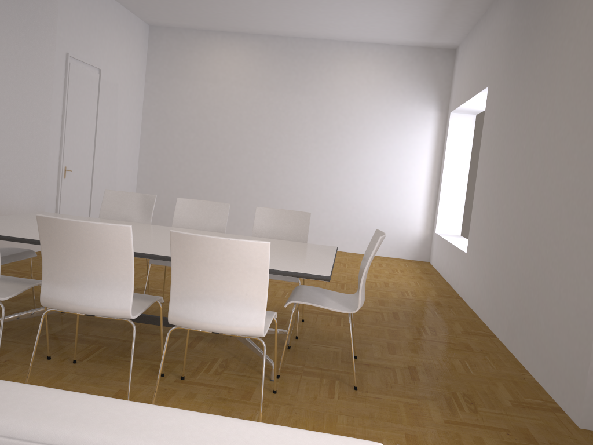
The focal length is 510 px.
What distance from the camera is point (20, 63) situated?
17.8 feet

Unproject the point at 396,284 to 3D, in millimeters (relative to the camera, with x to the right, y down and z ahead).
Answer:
(1255, 905, 6414)

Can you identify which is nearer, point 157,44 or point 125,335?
point 125,335

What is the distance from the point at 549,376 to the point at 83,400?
3.29 meters

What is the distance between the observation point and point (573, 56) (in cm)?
353

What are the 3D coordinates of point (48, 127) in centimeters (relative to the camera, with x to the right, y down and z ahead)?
(-292, -99, 605)

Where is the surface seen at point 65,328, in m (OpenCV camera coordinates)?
(-1.62, 0.82, 3.60)

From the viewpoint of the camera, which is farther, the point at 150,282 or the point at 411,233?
the point at 411,233

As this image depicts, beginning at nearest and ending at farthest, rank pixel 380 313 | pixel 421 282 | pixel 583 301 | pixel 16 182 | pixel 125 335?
pixel 583 301 → pixel 125 335 → pixel 380 313 → pixel 16 182 → pixel 421 282

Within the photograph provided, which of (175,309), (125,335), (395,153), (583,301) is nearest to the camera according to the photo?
(175,309)

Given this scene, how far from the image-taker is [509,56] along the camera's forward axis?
5.12 meters

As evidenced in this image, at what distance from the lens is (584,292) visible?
2987 millimetres

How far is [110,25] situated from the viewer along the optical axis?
297 inches

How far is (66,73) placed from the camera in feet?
21.4

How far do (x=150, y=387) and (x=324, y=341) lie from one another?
58.7 inches

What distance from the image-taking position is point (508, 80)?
5.06m

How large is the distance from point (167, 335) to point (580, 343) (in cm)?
232

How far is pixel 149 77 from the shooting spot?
8.92 meters

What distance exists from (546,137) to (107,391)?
136 inches

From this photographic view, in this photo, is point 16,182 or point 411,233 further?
point 411,233

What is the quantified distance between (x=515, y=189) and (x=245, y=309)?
3.03 meters

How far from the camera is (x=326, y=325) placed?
171 inches

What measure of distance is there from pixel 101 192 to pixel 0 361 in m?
5.18
